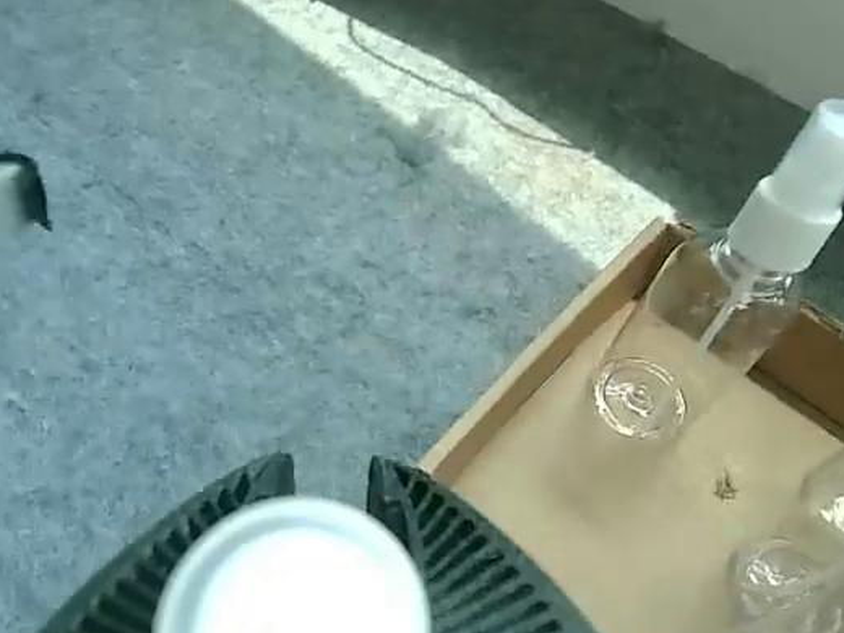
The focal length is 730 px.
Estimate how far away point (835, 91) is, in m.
0.376
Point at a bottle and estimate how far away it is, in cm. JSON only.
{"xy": [721, 299], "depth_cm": 21.7}
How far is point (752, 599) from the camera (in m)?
0.256
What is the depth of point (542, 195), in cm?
35.2
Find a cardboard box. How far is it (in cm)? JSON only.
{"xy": [638, 534], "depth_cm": 26.7}
